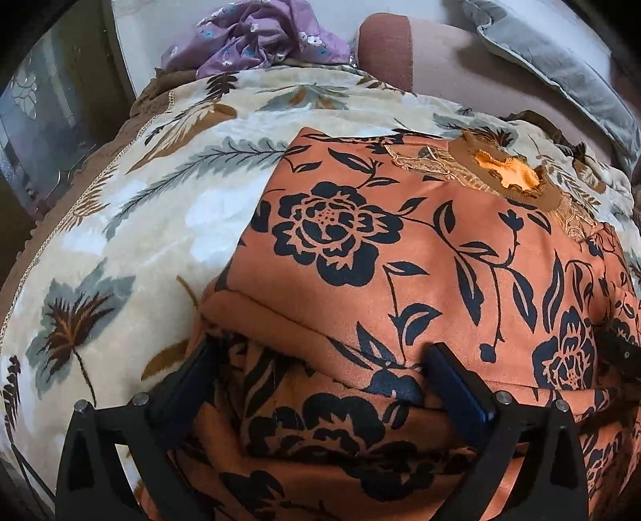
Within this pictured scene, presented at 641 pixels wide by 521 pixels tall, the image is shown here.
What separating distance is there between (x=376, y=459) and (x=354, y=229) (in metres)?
0.113

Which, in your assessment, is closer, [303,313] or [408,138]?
[303,313]

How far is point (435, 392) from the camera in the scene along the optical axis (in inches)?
3.42

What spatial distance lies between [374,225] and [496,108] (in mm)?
458

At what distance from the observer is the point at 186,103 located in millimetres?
340

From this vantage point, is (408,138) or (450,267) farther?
(408,138)

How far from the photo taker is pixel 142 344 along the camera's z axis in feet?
0.358

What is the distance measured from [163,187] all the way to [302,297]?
0.194 metres

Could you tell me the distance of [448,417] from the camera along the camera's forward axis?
79 millimetres

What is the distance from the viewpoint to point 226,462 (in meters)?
0.066

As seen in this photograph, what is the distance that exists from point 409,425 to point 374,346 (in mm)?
37

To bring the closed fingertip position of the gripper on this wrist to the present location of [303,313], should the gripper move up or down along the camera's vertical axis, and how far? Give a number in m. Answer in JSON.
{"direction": "up", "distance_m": 0.019}

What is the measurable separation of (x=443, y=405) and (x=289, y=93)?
0.389m

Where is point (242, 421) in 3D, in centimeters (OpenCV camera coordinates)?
(-2.9, 5.6, 7.9)

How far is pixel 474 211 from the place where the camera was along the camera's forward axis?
13.2 centimetres

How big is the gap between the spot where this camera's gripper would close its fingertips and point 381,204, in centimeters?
9.2

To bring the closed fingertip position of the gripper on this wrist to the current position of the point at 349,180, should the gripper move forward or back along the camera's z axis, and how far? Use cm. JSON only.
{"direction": "forward", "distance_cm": 3.2}

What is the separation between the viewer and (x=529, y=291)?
0.099 metres

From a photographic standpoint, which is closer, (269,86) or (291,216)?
(291,216)

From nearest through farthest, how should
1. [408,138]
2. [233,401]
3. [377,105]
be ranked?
1. [233,401]
2. [408,138]
3. [377,105]

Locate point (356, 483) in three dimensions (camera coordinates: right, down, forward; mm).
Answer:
(13, 72, 63)

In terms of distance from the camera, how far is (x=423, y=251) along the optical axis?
0.126 metres

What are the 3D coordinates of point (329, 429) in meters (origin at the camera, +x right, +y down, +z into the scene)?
(0.004, 0.056, 0.078)

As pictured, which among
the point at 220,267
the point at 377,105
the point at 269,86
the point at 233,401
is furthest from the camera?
the point at 269,86

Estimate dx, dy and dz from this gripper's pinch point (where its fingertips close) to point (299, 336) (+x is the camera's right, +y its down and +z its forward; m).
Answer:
(-0.008, -0.011, -0.033)

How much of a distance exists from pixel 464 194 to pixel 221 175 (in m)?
0.194

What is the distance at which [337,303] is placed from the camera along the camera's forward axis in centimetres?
10.8
